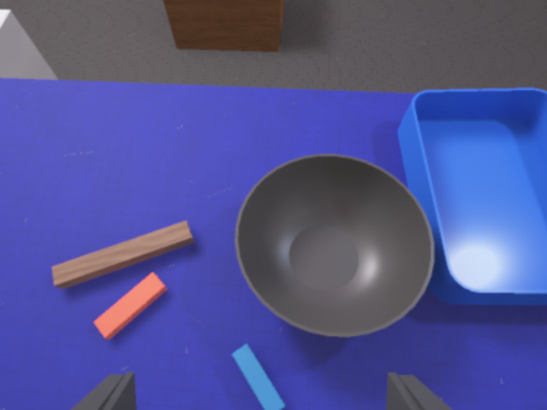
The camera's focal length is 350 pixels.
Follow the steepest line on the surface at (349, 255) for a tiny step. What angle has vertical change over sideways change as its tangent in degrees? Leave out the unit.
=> 0
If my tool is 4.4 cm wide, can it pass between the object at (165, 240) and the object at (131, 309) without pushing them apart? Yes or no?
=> No.
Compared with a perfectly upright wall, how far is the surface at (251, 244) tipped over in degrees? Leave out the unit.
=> 29
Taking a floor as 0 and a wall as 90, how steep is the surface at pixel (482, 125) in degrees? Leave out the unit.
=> 1
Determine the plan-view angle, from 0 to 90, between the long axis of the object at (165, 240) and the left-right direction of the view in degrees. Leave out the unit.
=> 22
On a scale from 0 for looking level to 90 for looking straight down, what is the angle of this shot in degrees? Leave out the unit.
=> 62
